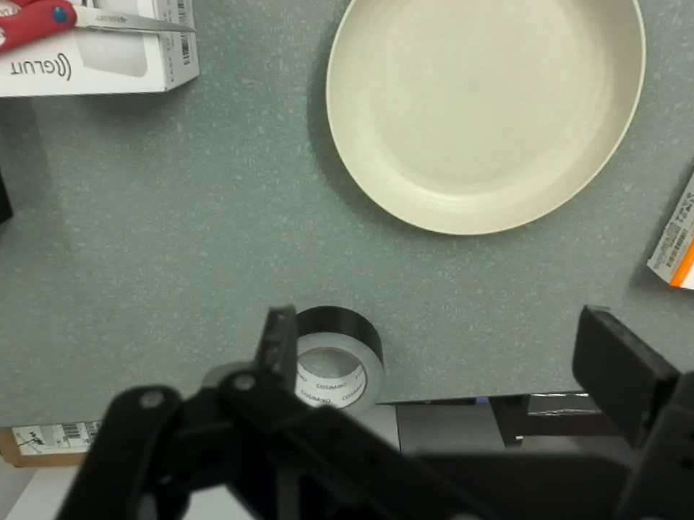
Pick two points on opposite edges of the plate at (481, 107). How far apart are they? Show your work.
Actual size ≈ 24.9 cm
Edge pixels: (327, 117), (632, 117)
Size in pixels = 632 − 327 = 305 px
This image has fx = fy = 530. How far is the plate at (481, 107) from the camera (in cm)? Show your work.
Depth = focal length × actual size / size in pixels = 530 × 24.9 / 305 = 43.3 cm
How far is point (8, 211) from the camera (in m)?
0.522
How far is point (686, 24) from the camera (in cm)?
43.2
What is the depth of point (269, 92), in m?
0.469
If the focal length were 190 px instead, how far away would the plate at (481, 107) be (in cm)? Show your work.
Depth = focal length × actual size / size in pixels = 190 × 24.9 / 305 = 15.5 cm
